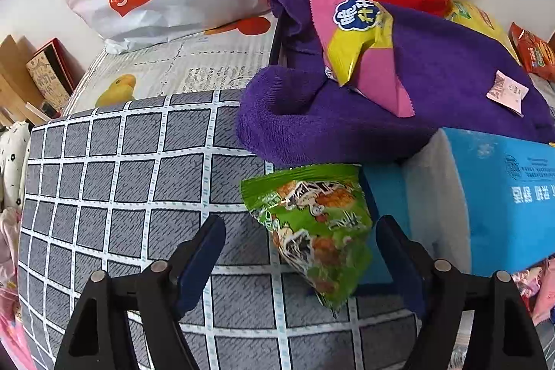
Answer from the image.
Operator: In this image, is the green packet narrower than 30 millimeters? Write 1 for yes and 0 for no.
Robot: 0
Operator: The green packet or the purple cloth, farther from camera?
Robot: The purple cloth is farther.
